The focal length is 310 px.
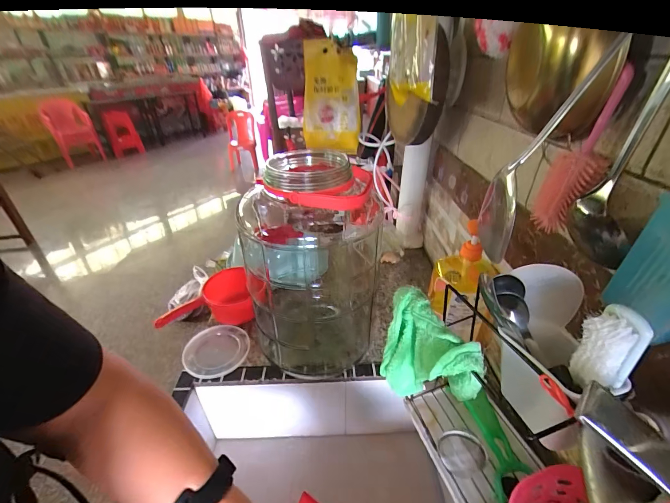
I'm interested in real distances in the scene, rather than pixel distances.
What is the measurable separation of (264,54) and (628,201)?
1176mm

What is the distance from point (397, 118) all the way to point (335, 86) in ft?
1.335

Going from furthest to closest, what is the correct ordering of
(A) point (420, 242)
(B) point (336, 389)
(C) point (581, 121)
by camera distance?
(A) point (420, 242) > (B) point (336, 389) > (C) point (581, 121)

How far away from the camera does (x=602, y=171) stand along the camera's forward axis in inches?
12.99

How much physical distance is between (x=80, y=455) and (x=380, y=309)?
62.4 centimetres

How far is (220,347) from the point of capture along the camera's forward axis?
0.681m

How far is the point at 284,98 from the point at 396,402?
234.8cm

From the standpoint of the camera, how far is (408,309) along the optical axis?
0.404 meters

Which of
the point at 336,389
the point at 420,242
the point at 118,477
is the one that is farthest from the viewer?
the point at 420,242

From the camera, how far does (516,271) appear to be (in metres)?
0.317

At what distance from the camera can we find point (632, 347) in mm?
238

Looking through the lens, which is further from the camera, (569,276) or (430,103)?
(430,103)

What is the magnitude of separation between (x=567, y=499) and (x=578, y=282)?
9.97 inches

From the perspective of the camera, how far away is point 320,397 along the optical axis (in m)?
0.636

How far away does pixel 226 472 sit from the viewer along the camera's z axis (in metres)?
0.312

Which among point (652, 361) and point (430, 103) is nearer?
point (652, 361)

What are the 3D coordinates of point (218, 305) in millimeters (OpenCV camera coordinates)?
(-258, 118, 687)

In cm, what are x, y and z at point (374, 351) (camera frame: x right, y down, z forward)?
(8.5, 21.7, 67.5)

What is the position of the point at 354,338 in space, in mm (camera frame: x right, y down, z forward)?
(43, 195, 700)

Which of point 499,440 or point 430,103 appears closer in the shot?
point 499,440

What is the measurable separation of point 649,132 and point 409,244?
76.5 centimetres

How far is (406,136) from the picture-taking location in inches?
30.70

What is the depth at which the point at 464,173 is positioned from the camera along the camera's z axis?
2.369ft
